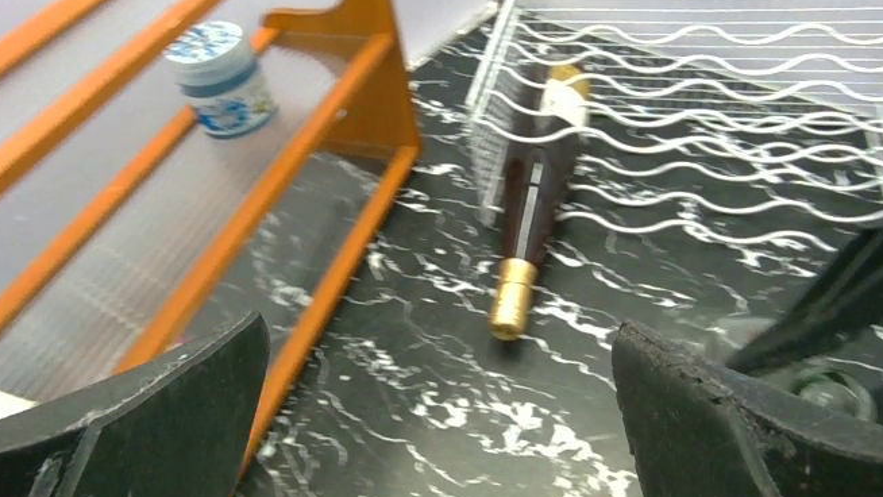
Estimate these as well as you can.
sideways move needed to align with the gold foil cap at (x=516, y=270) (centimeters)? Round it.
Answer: right by 6
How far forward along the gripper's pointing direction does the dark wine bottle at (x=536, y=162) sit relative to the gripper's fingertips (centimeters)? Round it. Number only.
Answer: 33
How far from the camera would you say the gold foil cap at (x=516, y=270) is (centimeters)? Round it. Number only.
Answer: 48
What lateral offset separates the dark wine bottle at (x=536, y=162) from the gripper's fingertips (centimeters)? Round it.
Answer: right by 9
